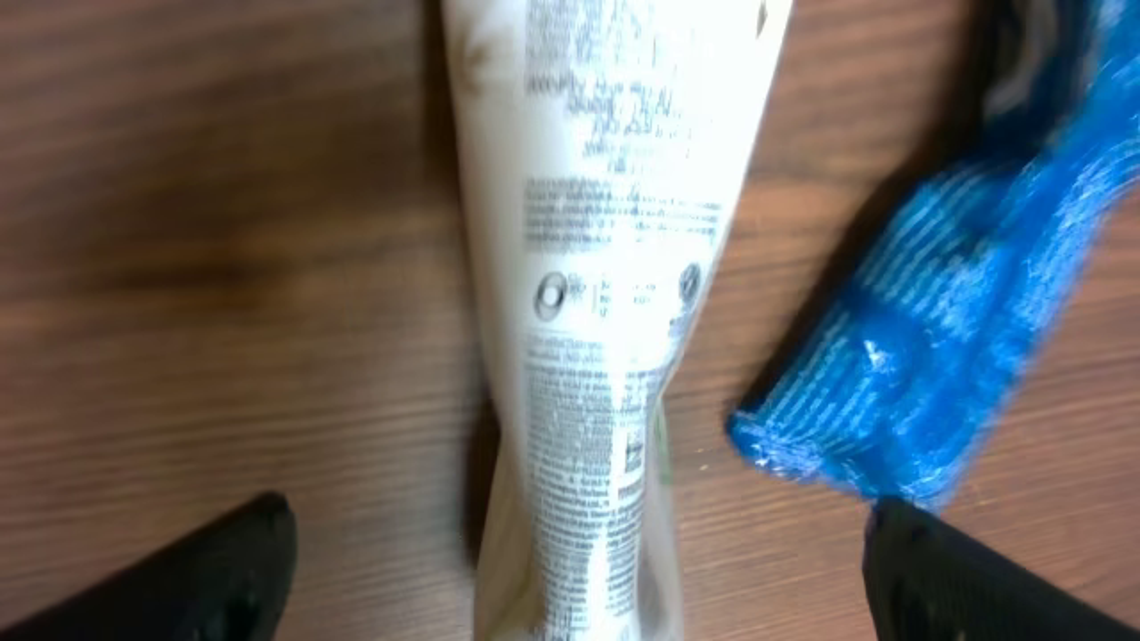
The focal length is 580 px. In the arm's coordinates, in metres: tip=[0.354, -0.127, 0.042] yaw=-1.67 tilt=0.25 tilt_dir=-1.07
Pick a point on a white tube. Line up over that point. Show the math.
White tube: at (611, 88)
Spot straight below the gripper: (560, 508)
Offset right in the image ≈ 0.009 m
Offset up in the image ≈ 0.068 m
Image right, in the arm's axes = (cos(yaw), sin(yaw)) = (cos(-1.67), sin(-1.67)) = (-0.099, -0.995)
Image up, in the arm's axes = (-sin(yaw), cos(yaw)) = (0.995, -0.099)
Move = offset right * image right + offset up * image up = 0.009 * (-0.099, -0.995) + 0.068 * (0.995, -0.099) = (0.067, -0.016) m
Goal = tip + move = (0.354, -0.127) + (0.067, -0.016) = (0.421, -0.143) m
Length of the move = sqrt(0.067^2 + (-0.016)^2) = 0.069 m
Already lined up (within 0.02 m)? 0.069 >= 0.02, so no
